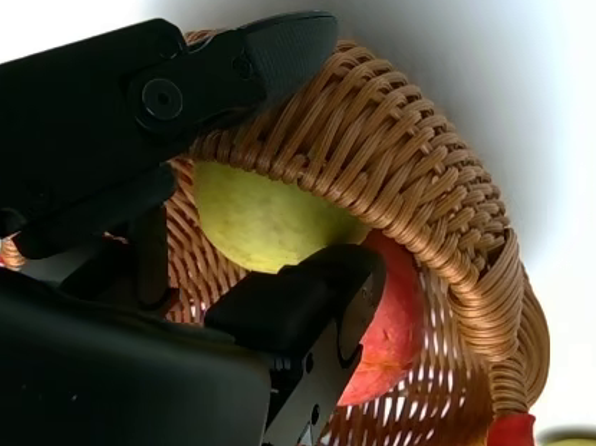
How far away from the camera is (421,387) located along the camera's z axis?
21.9 centimetres

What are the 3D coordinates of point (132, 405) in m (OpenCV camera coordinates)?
(-0.019, 0.021, 0.065)

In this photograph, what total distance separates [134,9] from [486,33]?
119 mm

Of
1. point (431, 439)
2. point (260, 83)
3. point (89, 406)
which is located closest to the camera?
point (89, 406)

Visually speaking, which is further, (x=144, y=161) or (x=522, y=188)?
(x=522, y=188)

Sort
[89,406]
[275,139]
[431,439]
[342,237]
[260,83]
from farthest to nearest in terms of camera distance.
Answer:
1. [431,439]
2. [342,237]
3. [275,139]
4. [260,83]
5. [89,406]

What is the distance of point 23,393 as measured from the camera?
0.059m

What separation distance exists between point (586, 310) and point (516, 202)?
68mm

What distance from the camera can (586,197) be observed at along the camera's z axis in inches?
7.94

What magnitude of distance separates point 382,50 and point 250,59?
0.100 m

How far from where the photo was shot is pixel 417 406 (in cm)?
21.9

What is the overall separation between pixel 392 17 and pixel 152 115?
0.114m

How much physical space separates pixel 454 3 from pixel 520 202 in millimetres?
81

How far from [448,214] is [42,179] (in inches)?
3.72

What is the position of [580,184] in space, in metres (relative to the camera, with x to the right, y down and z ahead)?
(0.098, -0.013, 0.198)

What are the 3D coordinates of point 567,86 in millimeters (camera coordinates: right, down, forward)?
(83, -42, 174)

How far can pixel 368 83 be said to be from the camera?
0.130 meters

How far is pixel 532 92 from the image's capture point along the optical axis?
0.588 feet

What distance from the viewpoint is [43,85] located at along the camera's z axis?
7.5 centimetres

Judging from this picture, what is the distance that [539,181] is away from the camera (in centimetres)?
20.2

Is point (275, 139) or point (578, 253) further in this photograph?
point (578, 253)

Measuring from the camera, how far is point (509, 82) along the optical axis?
0.179 m
